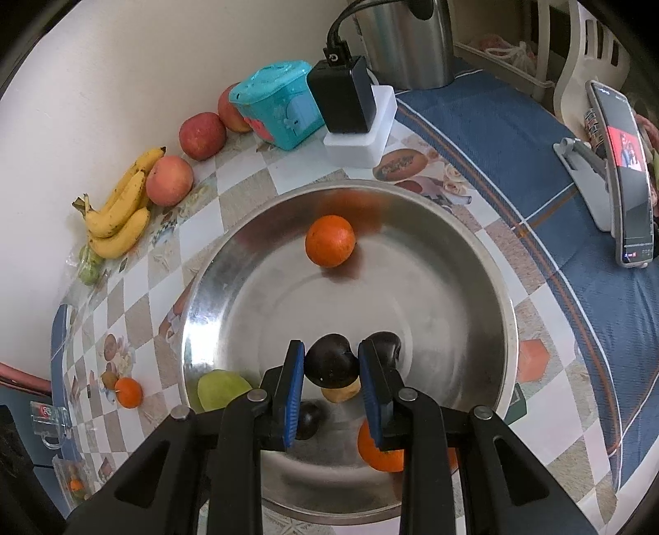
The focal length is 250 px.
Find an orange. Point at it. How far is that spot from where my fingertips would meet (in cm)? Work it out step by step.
Where the fingertips would meet: pixel (330, 352), depth ~ 12.9 cm
Orange: pixel (330, 241), depth ~ 16.3 cm
Ahead = object depth - fingertip depth = 16.3 - 12.9 = 3.4 cm
Right of the fingertips ~ 0.0 cm
Down from the fingertips ~ -6.4 cm
Distance = sqrt(ahead**2 + right**2 + down**2) = sqrt(3.4**2 + 0.0**2 + (-6.4)**2) = 7.2 cm
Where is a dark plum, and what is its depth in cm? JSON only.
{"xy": [332, 365], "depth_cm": 10.9}
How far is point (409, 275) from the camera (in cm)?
16.7
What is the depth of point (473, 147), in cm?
18.6
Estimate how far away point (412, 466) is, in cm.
4.7
